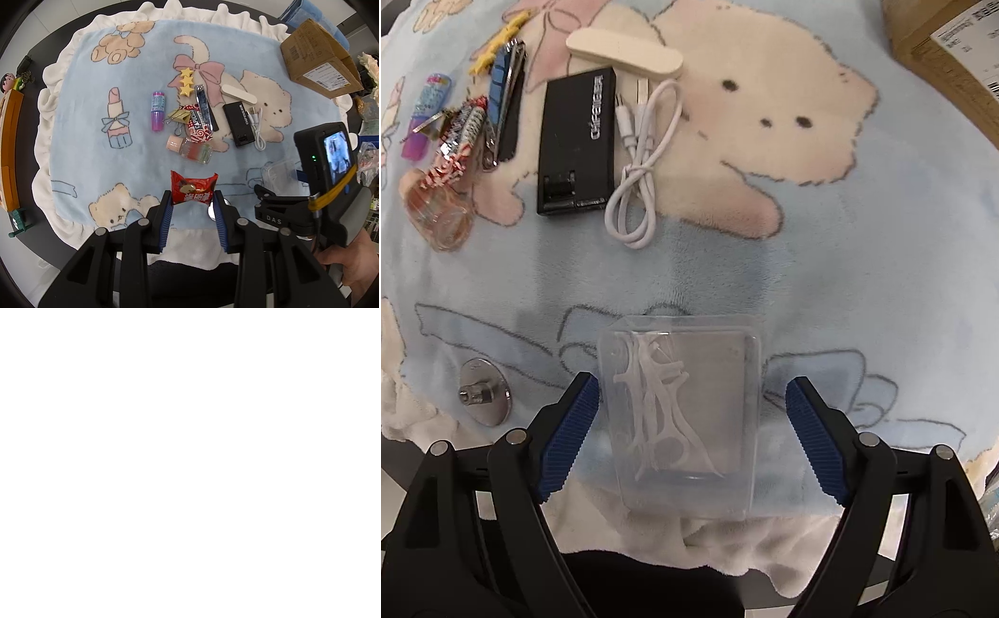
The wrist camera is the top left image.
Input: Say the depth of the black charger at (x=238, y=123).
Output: 19.0 centimetres
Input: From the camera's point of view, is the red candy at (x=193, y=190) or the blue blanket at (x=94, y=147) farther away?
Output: the blue blanket
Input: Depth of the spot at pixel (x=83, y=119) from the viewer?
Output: 16.6 centimetres
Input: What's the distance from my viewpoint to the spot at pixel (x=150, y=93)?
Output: 18.2 centimetres
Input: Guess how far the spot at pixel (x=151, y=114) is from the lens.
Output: 18.1 centimetres
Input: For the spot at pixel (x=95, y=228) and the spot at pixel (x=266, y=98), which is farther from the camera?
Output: the spot at pixel (x=266, y=98)
